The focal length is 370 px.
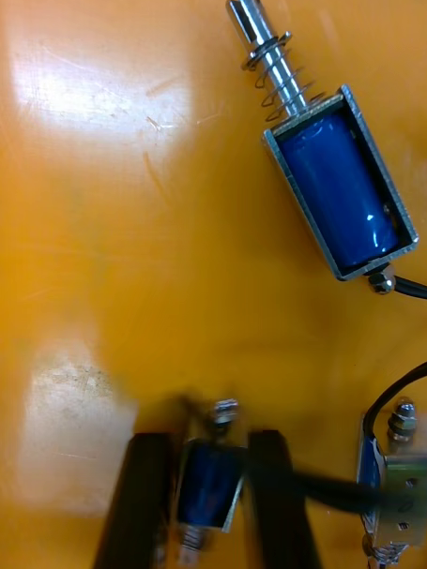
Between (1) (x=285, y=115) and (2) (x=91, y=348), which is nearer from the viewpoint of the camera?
(1) (x=285, y=115)

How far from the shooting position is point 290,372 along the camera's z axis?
0.304ft

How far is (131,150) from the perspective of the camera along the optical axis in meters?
0.074

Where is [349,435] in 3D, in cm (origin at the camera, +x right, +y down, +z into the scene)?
(3.6, 4.0, 10.0)

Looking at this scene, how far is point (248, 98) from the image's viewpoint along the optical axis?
2.77 inches

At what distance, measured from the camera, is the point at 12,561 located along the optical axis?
119 mm

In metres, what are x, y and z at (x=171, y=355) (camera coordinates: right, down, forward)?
(-0.010, 0.017, 0.091)

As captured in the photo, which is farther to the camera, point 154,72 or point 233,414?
point 233,414

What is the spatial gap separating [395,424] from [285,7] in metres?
0.092

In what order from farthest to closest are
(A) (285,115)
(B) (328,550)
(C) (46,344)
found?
(B) (328,550)
(C) (46,344)
(A) (285,115)

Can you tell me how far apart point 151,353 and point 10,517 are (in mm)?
74

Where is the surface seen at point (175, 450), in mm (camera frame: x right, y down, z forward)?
(-10, 44, 100)

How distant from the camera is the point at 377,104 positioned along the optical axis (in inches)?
2.78

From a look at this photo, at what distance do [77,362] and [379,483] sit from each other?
0.078 meters

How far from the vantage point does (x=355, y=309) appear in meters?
0.086

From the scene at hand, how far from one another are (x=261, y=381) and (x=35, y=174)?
0.071 meters

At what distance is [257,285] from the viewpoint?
0.084 meters

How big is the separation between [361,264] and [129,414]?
2.73 inches

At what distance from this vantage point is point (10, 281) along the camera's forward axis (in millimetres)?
84

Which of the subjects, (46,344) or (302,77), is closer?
(302,77)

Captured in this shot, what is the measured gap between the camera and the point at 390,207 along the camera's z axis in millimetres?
63

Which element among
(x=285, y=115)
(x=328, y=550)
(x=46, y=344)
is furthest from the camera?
(x=328, y=550)

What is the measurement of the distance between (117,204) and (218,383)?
0.050 meters
